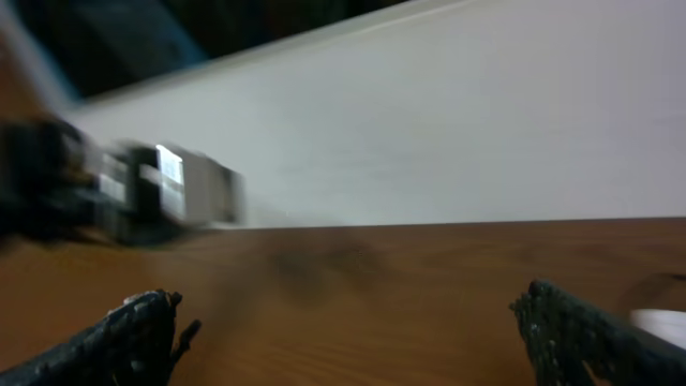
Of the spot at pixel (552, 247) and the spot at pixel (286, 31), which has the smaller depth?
spot at pixel (552, 247)

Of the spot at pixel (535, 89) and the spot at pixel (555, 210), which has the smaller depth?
spot at pixel (535, 89)

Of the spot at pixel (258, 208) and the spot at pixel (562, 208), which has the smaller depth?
spot at pixel (562, 208)

